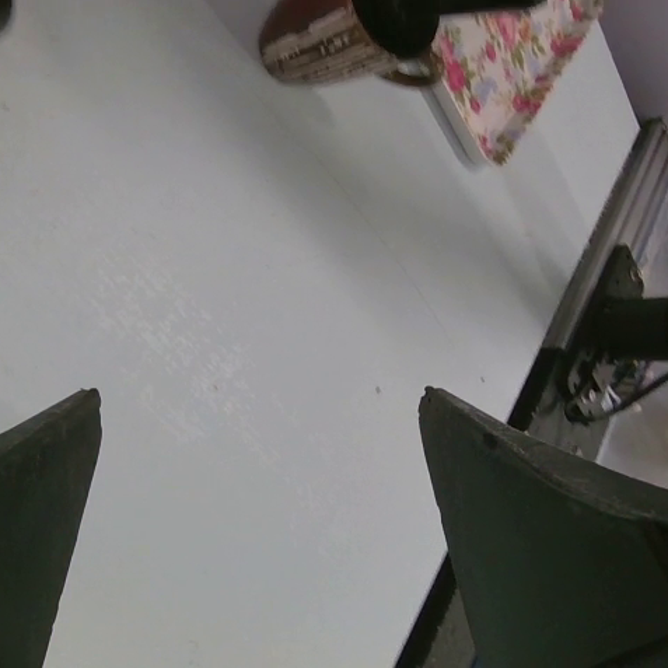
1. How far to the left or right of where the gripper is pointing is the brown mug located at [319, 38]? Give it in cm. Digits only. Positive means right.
2.9
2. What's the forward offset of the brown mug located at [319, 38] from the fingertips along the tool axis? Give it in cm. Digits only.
20.8
